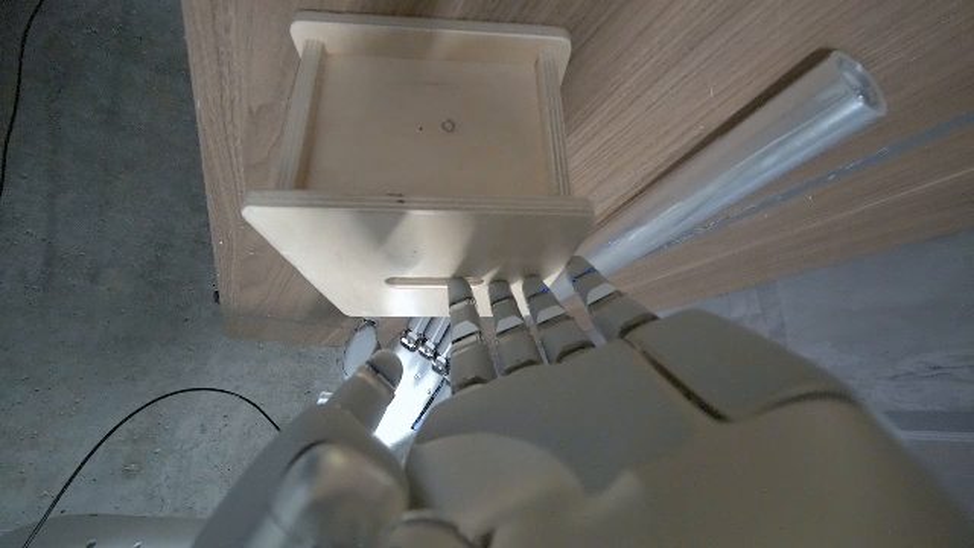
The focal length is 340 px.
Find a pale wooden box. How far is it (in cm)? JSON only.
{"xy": [426, 152], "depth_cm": 15.6}
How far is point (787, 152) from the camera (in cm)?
21.7
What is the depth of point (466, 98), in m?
0.167
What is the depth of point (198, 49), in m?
0.195
